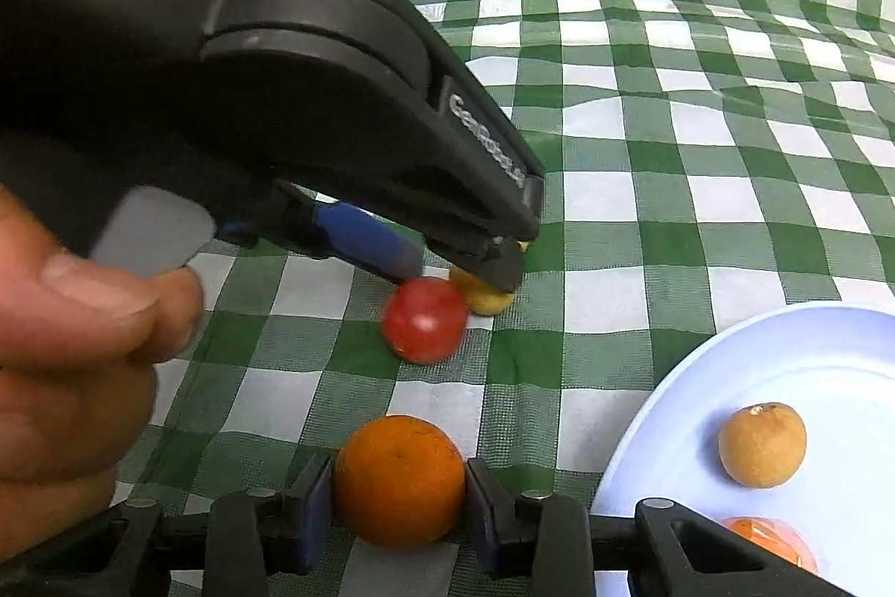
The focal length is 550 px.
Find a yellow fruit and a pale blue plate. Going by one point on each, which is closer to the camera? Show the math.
Yellow fruit: pixel (486, 297), depth: about 19.7 cm
Pale blue plate: pixel (847, 355), depth: about 14.7 cm
Compare the depths: 14.7 < 19.7
Answer: pale blue plate
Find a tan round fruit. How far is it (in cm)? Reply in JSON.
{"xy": [762, 444], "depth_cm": 13.2}
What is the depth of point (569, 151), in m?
0.253
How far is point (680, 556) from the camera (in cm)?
7.0
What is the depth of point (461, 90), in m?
0.095
